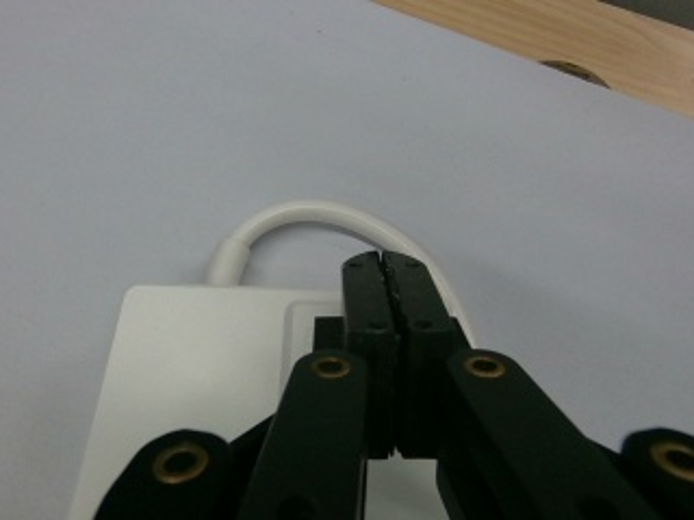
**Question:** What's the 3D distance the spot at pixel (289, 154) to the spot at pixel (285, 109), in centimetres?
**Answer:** 2.4 centimetres.

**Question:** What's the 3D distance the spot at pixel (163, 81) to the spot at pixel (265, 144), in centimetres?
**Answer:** 5.4 centimetres.

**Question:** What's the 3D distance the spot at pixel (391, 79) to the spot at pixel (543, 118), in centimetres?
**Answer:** 6.4 centimetres.

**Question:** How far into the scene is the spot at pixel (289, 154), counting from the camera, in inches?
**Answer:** 6.9 inches.

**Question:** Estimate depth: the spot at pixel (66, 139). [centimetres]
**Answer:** 17.4 centimetres.

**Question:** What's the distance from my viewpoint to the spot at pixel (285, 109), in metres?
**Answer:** 0.187 metres.

